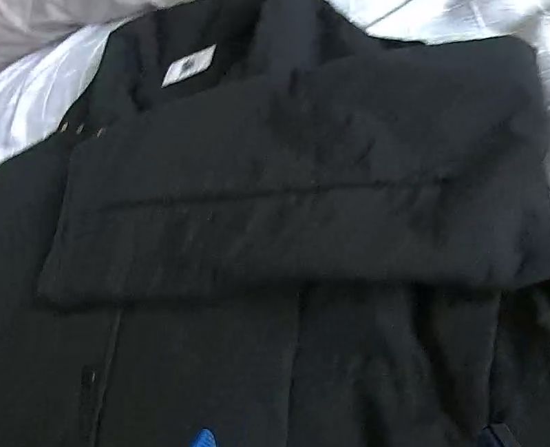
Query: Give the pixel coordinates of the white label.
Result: <187, 65>
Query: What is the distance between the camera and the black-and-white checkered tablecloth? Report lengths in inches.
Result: I can't tell, because I don't see any black-and-white checkered tablecloth.
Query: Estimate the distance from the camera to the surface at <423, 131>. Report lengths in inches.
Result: roughly 10.6 inches
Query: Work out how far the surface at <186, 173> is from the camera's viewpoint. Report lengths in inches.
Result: roughly 12.4 inches
